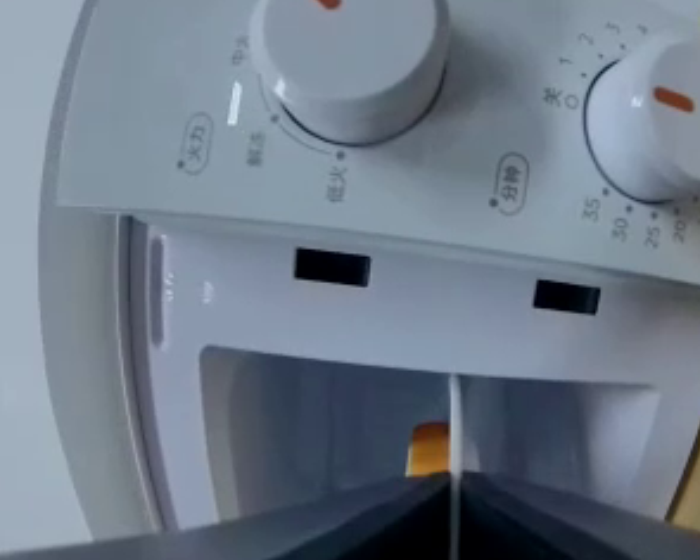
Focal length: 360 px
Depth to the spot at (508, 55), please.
7.0 centimeters
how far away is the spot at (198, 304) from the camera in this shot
12.3 centimeters
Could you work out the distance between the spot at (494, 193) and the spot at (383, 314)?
5.4 centimeters
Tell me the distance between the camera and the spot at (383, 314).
11.3 centimeters
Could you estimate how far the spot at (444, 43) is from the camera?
6.9 centimeters
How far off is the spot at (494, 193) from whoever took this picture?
7.5 centimeters
